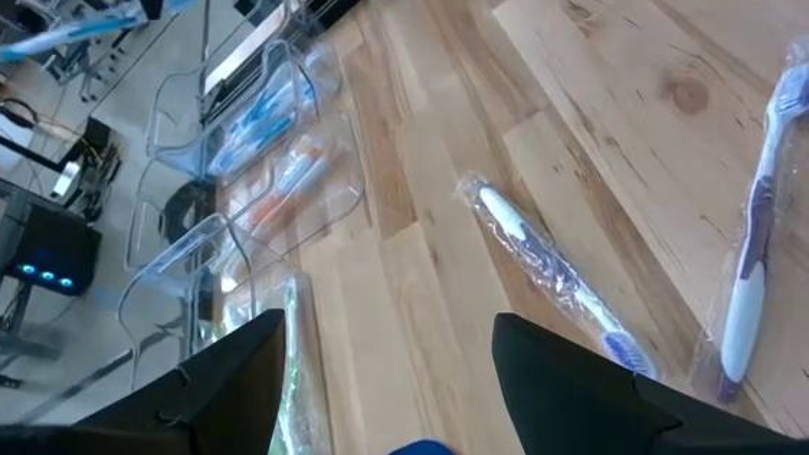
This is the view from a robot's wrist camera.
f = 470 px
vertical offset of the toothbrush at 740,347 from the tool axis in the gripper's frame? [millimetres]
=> The gripper's vertical error to the toothbrush at 740,347, expressed in its own frame, is 63 mm down.
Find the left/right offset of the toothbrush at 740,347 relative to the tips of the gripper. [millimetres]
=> Compared with the fingertips, the toothbrush at 740,347 sits off to the side by 183 mm right.
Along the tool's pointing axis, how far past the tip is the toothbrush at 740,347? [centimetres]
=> Ignoring sideways offset, the toothbrush at 740,347 is ahead of the fingertips along the gripper's pointing direction by 10.5 cm.
